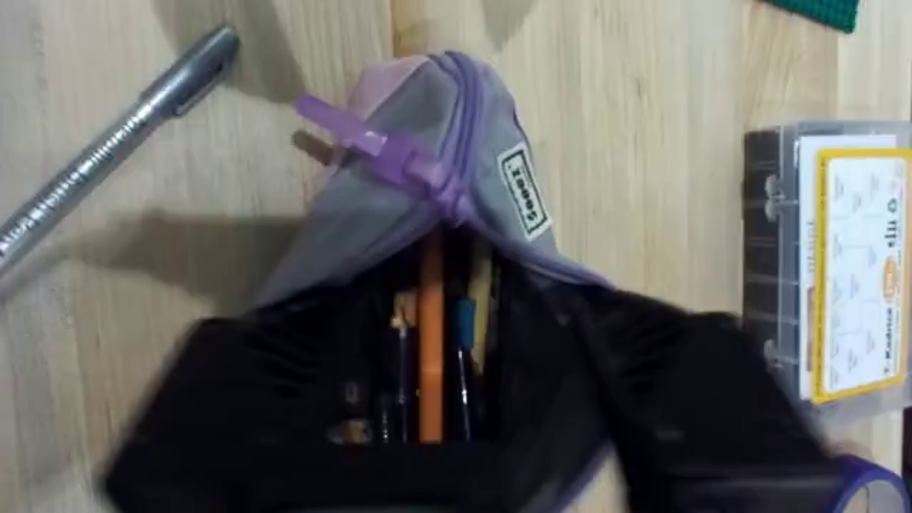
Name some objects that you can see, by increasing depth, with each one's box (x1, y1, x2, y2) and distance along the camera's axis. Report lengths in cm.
silver marker: [0, 26, 239, 275], 21.2 cm
orange pencil: [418, 231, 445, 443], 22.2 cm
blue pen: [455, 298, 475, 440], 23.1 cm
clear plastic organizer box: [742, 121, 912, 426], 31.9 cm

